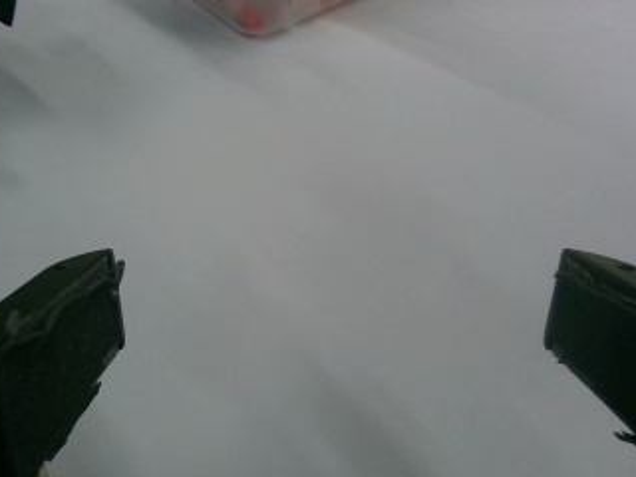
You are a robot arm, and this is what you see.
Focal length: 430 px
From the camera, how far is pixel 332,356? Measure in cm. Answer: about 17.1 centimeters
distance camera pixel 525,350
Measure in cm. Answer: about 17.5 centimeters
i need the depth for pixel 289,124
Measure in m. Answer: about 0.253 meters
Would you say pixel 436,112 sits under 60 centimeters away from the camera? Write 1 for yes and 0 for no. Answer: 1
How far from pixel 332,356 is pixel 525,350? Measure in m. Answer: about 0.076 meters
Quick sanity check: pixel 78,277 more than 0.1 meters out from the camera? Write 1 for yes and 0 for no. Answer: 0
